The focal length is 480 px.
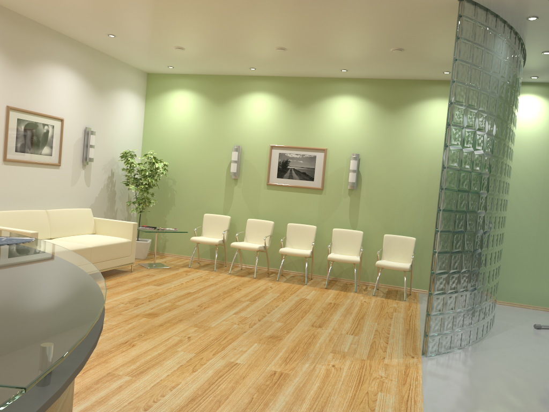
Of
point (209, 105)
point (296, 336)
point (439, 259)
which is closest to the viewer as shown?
point (439, 259)

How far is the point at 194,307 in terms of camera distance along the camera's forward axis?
5519 millimetres

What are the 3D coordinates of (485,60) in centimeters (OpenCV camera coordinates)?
(205, -141, 462)

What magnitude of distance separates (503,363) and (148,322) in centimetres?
348

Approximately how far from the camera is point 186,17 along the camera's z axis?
558 cm

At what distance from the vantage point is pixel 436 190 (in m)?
7.45

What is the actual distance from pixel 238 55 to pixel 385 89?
242cm

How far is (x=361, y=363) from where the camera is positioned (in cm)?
419

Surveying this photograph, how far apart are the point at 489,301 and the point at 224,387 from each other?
3375mm

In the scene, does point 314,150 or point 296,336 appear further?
point 314,150

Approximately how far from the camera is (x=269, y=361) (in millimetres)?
4044

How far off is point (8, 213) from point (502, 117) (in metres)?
5.76

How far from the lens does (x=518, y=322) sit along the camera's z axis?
618cm

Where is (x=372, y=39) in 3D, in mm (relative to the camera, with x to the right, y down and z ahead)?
(1189, -2012, 5746)

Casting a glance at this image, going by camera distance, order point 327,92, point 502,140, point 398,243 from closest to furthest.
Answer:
point 502,140 < point 398,243 < point 327,92

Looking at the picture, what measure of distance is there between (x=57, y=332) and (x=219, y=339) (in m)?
3.59

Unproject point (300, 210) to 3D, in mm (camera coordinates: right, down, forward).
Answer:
(442, 68, 8074)

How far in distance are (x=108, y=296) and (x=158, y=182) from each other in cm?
355

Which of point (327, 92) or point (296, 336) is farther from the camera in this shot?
point (327, 92)

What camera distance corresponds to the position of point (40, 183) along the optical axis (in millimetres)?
6618

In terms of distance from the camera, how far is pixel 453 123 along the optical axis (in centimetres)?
442

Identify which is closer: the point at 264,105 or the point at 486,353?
the point at 486,353

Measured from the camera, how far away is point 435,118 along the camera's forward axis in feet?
24.4
